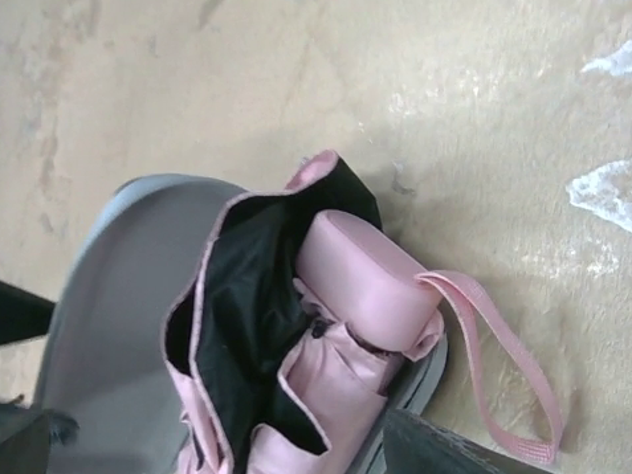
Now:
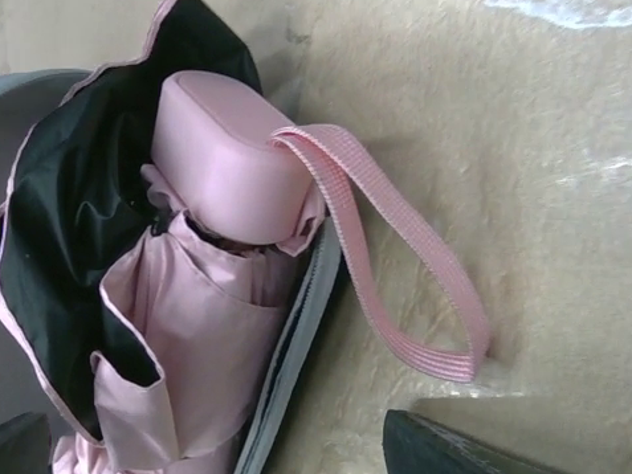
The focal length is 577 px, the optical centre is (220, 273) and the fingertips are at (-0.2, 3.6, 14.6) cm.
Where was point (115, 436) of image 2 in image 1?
out of view
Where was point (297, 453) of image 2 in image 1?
out of view
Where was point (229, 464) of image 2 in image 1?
out of view
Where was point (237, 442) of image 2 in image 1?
out of view
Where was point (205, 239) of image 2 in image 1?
[359, 344]
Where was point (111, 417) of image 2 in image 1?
out of view
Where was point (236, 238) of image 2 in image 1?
[377, 345]
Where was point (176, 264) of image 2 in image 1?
[328, 360]
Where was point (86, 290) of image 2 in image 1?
[263, 376]
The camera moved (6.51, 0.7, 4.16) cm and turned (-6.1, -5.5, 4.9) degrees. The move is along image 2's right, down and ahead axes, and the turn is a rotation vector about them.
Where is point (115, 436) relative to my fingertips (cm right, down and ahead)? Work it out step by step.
Match in image 1: out of view, so can't triangulate
Depth ≈ 14.7 cm
Right of the camera = (x − centre x) × depth / focal length = (115 − 220) × 14.7 / 577 = -2.7 cm
Down from the camera = (y − centre y) × depth / focal length = (436 − 273) × 14.7 / 577 = 4.2 cm
From the fingertips = (right, down, depth) − fingertips = (-2.7, 4.2, 14.7) − (-0.2, 3.6, 14.6) = (-2.5, 0.6, 0.1) cm
Between the fingers? maybe
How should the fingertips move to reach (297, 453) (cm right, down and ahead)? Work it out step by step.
Match in image 1: out of view, so can't triangulate
Depth ≈ 19.2 cm
Right of the camera = (x − centre x) × depth / focal length = (297 − 220) × 19.2 / 577 = 2.6 cm
Down from the camera = (y − centre y) × depth / focal length = (453 − 273) × 19.2 / 577 = 6.0 cm
From the fingertips = (right, down, depth) − fingertips = (2.6, 6.0, 19.2) − (-0.2, 3.6, 14.6) = (2.8, 2.4, 4.6) cm
Between the fingers? no
